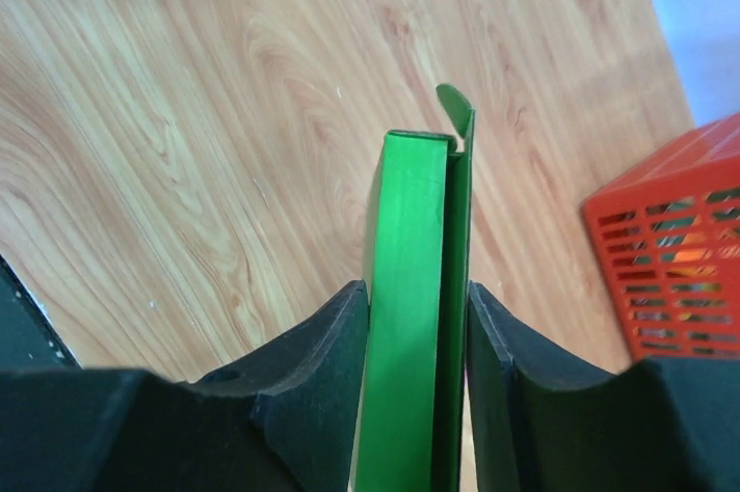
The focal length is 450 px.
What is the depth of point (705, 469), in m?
0.030
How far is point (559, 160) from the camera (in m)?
0.427
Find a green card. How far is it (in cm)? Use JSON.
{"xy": [420, 193], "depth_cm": 14.7}
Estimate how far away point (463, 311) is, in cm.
13.3
